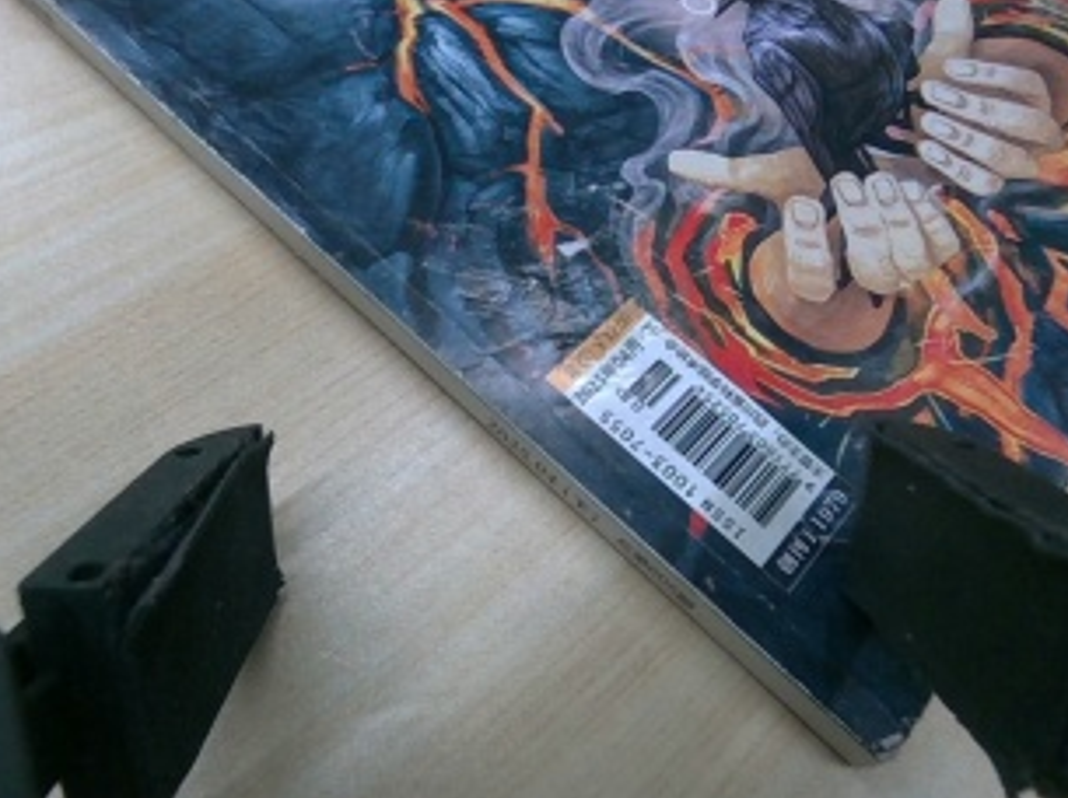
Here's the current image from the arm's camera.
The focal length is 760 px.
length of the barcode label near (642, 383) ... 4.3 centimeters
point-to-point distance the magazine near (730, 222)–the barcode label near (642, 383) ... 3.5 centimeters
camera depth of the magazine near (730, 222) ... 12.7 centimeters
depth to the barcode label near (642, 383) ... 11.3 centimeters
